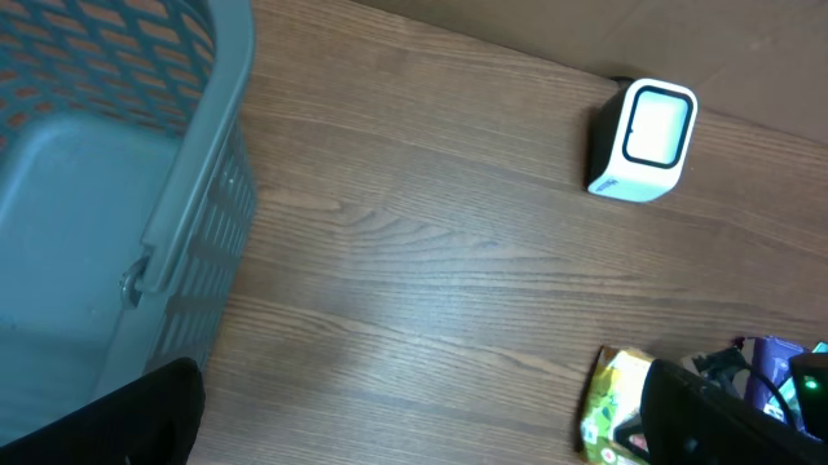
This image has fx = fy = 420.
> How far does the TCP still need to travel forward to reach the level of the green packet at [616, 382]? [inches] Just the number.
10.4
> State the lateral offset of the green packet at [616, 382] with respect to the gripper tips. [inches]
right 8.5
